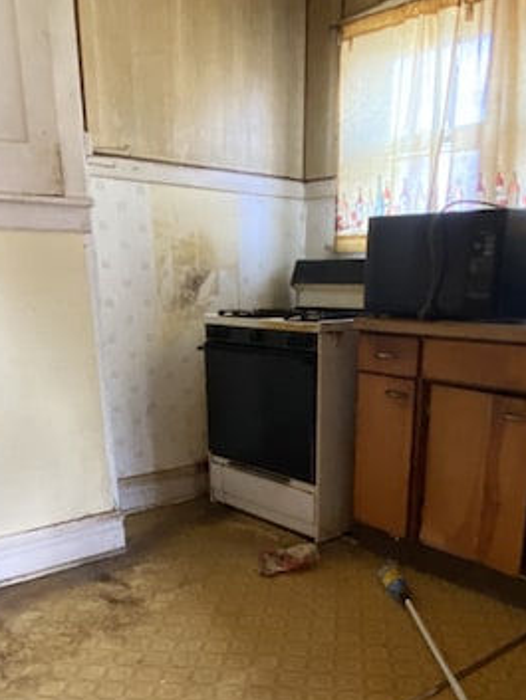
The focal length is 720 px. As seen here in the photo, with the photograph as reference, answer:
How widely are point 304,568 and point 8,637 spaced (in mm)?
946

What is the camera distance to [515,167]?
8.81ft

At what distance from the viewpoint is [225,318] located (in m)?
2.93

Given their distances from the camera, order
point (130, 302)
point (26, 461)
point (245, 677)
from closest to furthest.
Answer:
1. point (245, 677)
2. point (26, 461)
3. point (130, 302)

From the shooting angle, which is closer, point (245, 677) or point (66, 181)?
point (245, 677)

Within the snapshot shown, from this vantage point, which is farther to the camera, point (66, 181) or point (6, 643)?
point (66, 181)

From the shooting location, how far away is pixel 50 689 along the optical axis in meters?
1.64

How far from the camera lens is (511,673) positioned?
1.66 metres

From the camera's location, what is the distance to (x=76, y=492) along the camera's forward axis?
2477mm

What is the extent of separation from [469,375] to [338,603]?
788mm

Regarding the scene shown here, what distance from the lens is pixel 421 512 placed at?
2268 mm

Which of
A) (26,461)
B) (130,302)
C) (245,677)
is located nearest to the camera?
(245,677)

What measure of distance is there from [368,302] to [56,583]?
1.41 metres

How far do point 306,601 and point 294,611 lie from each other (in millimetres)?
77

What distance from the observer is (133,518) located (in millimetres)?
2880

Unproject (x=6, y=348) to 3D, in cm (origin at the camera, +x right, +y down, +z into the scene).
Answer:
(-80, 2, 235)

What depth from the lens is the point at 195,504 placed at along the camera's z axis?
3.06 metres

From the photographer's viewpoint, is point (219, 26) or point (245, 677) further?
point (219, 26)

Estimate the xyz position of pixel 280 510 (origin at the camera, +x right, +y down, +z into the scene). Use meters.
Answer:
(0.07, 0.63, 2.67)

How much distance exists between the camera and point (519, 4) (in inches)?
106

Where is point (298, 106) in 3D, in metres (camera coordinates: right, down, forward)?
(0.17, -1.04, 3.54)

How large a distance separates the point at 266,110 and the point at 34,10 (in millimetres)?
1248

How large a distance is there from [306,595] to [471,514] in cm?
56
